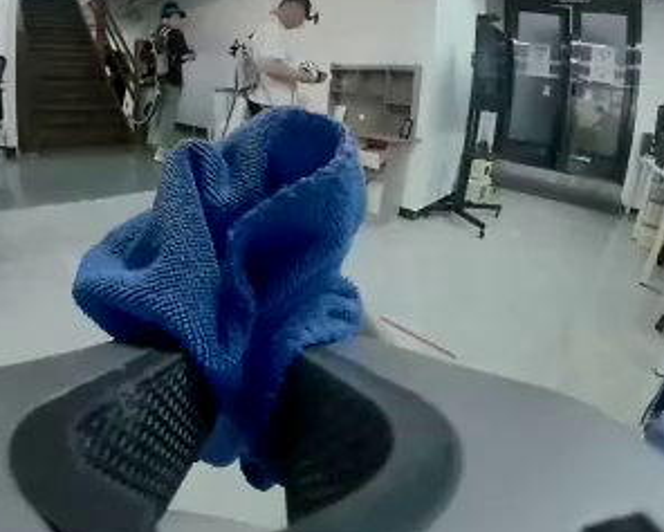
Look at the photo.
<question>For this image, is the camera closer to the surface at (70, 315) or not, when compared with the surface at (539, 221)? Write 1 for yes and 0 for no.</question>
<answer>1</answer>
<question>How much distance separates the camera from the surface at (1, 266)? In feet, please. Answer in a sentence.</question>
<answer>The surface at (1, 266) has a depth from the camera of 4.7ft.</answer>
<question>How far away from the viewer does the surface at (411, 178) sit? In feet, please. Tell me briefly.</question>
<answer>The surface at (411, 178) appears at a camera distance of 9.9ft.</answer>
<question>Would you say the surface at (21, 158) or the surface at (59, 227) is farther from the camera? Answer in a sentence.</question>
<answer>In terms of distance to the camera, between the surface at (21, 158) and the surface at (59, 227) the larger belongs to the surface at (21, 158).</answer>
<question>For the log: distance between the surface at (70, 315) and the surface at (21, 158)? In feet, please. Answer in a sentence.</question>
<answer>Going straight from the surface at (70, 315) to the surface at (21, 158) covers 7.9ft.</answer>
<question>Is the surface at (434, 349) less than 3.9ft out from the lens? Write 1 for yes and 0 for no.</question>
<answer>0</answer>
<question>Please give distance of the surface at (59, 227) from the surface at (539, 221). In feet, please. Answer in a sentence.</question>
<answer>The distance separating the surface at (59, 227) and the surface at (539, 221) is roughly 13.9ft.</answer>
